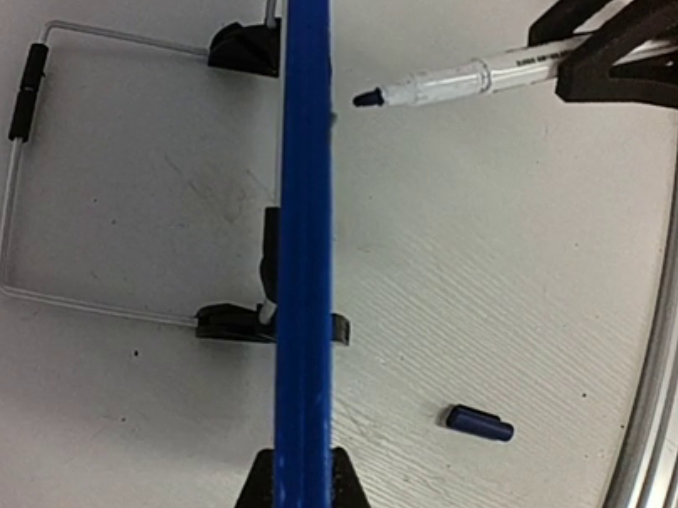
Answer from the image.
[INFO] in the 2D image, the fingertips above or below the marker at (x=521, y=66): Below.
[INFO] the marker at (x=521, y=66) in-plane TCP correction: Right 55 mm, up 53 mm.
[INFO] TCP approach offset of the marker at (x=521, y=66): 76 mm.
